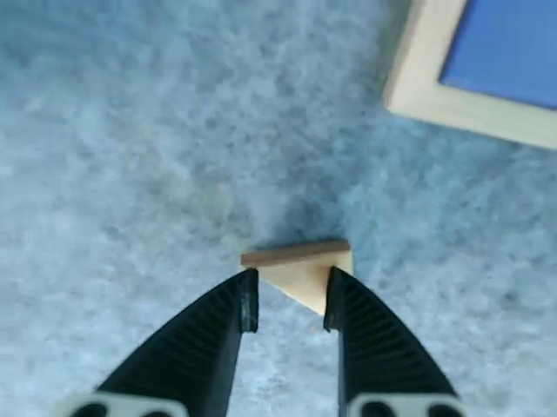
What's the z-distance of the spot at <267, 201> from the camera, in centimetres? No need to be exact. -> 12 centimetres
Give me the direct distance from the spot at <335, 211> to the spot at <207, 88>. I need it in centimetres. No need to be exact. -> 5 centimetres
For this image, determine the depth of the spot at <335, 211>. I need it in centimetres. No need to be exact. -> 12 centimetres
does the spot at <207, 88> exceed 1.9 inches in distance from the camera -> Yes
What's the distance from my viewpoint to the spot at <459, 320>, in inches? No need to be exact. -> 6 inches
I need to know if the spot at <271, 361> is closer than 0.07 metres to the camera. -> No
